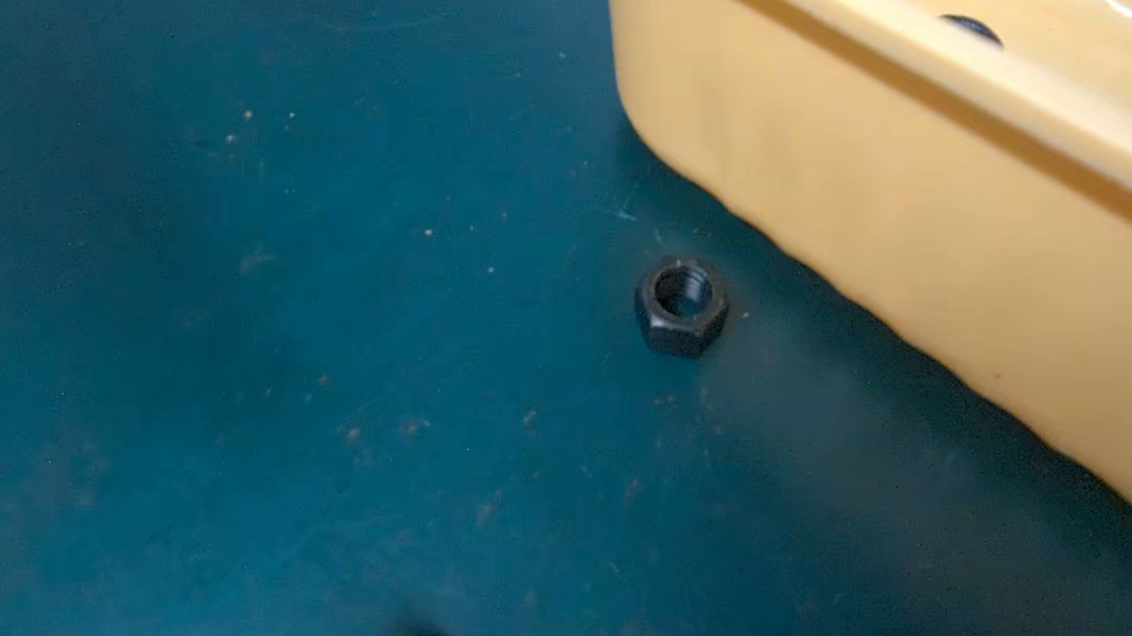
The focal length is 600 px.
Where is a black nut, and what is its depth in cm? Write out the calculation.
Pixel: (682, 295)
Edges: (672, 353), (689, 260)
Size in the image = sqrt((689 - 672)^2 + (353 - 260)^2) = 95 px
Physical size ≈ 2.1 cm
Distance from the camera = focal length * physical size / size in the image = 600 * 2.1 / 95 = 13.3 cm
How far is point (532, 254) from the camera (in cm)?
14.8
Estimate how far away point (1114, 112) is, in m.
0.075
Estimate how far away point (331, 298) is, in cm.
14.0
